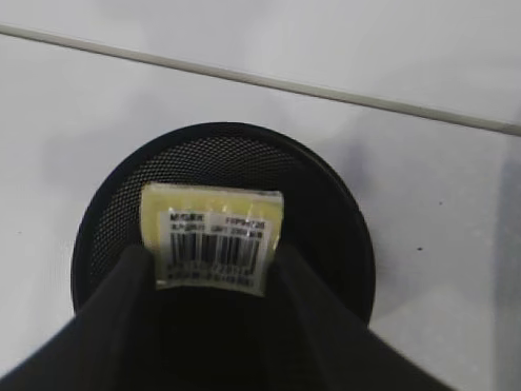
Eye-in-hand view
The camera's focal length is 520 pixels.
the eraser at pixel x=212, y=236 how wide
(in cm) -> 3.0 cm
